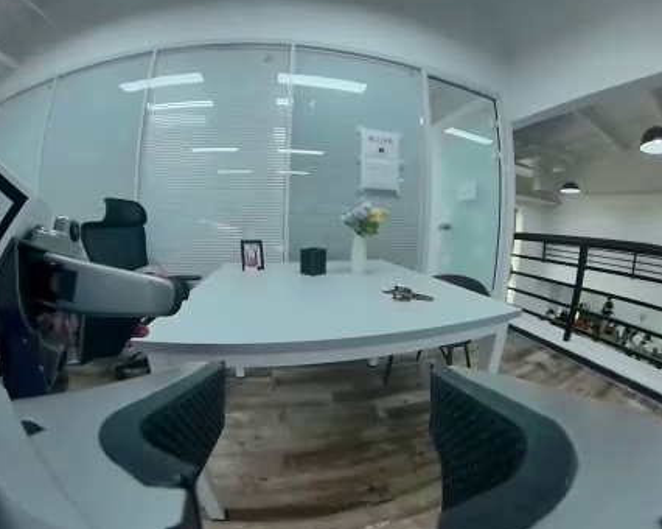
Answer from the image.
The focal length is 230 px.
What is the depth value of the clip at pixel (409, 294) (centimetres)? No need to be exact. Depth: 71 cm.
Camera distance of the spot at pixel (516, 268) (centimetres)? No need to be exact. 232 cm, roughly.
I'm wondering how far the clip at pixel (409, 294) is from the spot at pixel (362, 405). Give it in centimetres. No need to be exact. It comes to 86 cm.
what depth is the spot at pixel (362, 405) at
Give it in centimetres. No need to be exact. Somewhere near 122 cm.
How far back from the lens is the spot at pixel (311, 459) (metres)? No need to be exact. That's 0.85 m.
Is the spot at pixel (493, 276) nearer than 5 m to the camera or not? yes
